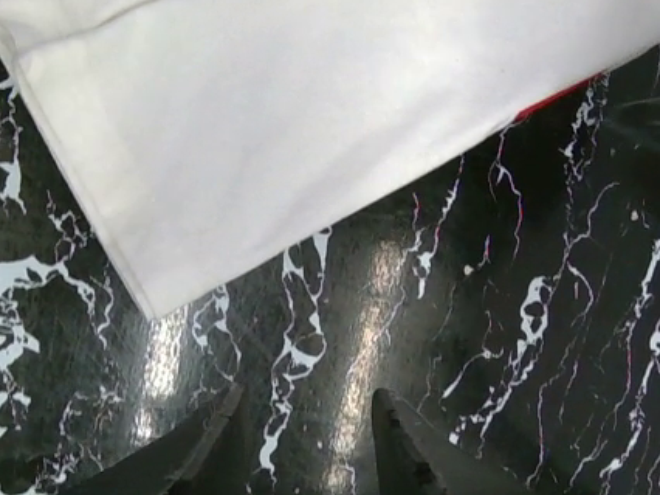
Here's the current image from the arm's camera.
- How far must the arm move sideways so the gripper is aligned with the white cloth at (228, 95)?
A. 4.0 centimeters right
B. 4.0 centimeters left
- B
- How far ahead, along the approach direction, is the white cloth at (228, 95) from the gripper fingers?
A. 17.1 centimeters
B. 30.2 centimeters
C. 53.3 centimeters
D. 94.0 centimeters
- A
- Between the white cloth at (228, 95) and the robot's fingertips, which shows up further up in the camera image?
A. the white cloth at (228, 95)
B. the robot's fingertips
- A
